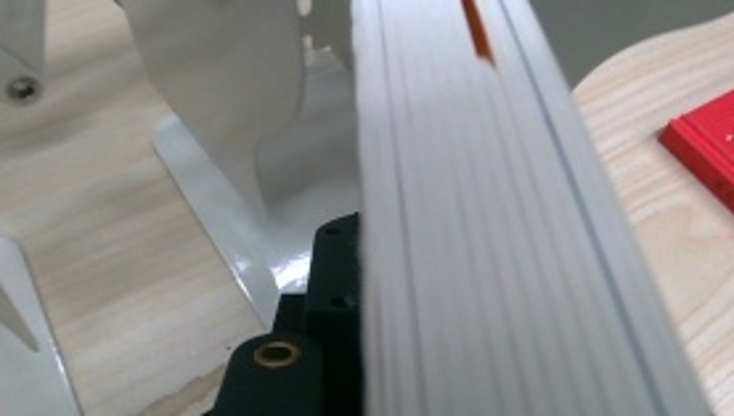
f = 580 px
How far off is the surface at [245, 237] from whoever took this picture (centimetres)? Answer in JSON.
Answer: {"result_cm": 19.8}
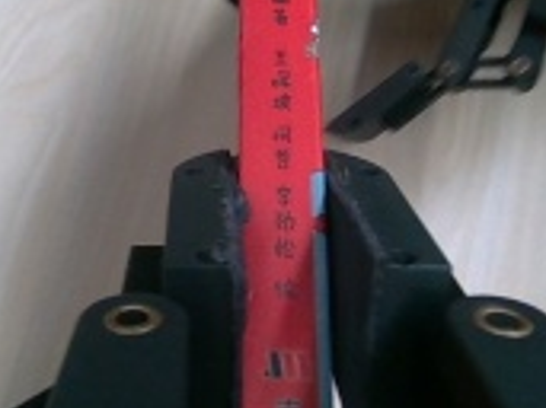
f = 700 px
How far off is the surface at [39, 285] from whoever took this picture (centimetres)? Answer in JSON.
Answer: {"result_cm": 25.2}
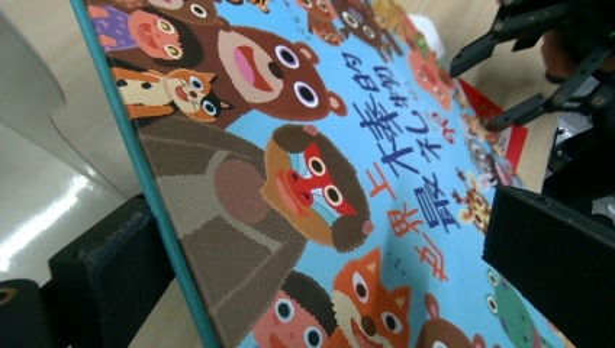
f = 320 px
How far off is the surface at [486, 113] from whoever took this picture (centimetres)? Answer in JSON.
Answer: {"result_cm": 29.7}
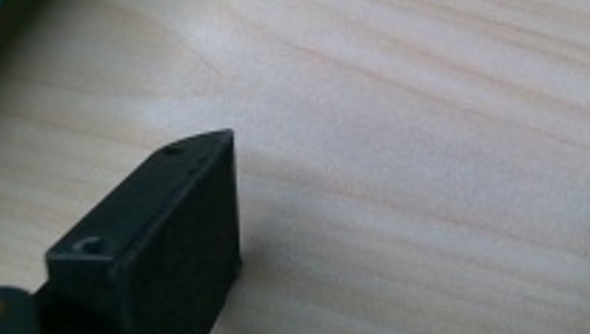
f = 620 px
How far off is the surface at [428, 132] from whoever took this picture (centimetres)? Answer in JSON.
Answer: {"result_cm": 11.3}
